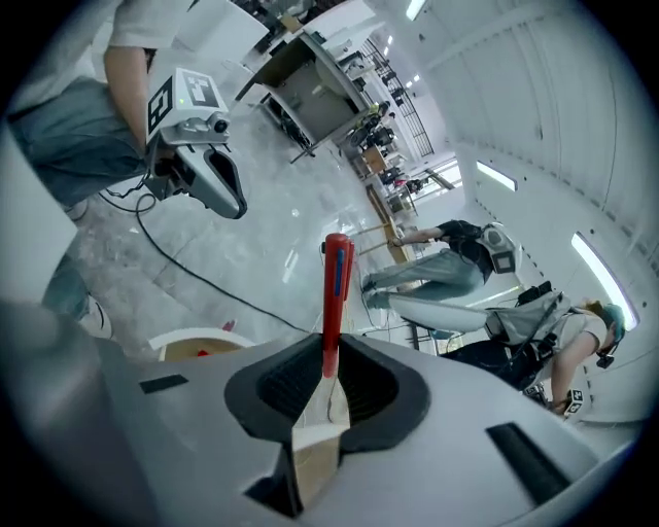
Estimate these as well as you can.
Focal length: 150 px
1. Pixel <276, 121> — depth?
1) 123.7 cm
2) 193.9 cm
1)
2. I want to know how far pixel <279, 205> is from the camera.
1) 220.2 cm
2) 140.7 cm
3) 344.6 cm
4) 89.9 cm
4)
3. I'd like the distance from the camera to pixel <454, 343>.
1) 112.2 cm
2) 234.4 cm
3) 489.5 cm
2)
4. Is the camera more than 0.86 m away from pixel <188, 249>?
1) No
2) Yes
1)
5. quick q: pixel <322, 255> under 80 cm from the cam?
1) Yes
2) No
2)
